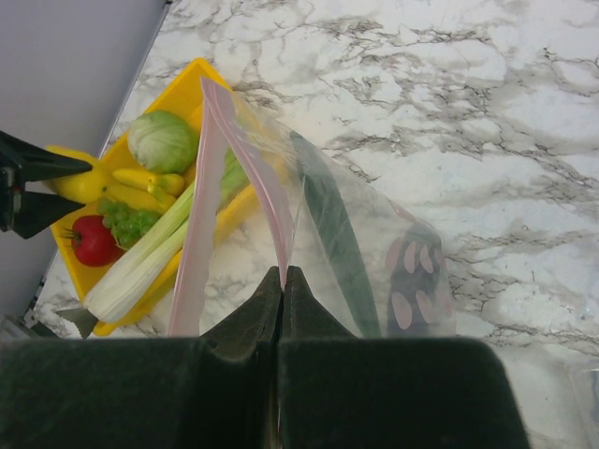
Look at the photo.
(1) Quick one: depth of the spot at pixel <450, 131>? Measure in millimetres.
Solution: Roughly 447 mm.
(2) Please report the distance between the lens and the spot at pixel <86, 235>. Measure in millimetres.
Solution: Roughly 546 mm.
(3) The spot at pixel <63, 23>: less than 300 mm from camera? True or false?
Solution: False.
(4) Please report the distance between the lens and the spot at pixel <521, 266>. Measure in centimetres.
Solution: Roughly 38.8 cm.
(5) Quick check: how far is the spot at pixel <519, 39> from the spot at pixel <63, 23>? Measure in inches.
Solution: Roughly 27.5 in.
